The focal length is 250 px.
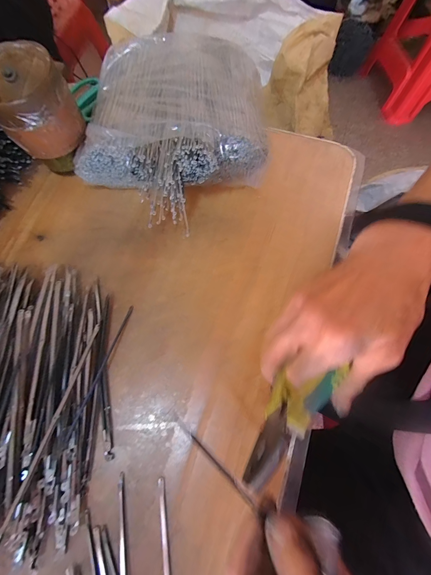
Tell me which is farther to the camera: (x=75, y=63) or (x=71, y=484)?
(x=75, y=63)

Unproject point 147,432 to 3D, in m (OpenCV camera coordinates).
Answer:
(-0.067, 0.142, 0.249)

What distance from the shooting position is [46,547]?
220 mm

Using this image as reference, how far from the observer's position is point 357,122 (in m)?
1.150

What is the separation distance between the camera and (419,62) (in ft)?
3.342

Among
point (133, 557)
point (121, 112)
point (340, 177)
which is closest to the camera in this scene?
point (133, 557)

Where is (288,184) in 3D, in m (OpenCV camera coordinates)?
(0.096, -0.137, 0.336)

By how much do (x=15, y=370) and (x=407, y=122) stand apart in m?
1.687

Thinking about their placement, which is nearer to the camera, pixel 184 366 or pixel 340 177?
pixel 184 366

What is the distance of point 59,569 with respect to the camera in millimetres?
218

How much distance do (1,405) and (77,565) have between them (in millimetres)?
153

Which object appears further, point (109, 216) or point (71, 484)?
point (109, 216)

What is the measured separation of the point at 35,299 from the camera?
28.4 cm

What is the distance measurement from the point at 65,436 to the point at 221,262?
0.753 ft

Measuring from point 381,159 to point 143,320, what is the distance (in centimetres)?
134.6

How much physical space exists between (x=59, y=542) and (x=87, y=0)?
2790 mm

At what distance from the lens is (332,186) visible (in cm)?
33.4

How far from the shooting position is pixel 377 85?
1220 millimetres

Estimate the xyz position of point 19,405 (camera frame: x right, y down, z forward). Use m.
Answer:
(-0.178, 0.107, 0.231)

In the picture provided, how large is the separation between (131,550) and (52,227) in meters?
0.350

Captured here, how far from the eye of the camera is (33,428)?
22.7cm

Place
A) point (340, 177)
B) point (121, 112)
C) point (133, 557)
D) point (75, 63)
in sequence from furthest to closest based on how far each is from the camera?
point (75, 63) → point (340, 177) → point (121, 112) → point (133, 557)

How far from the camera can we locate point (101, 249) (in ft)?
1.021
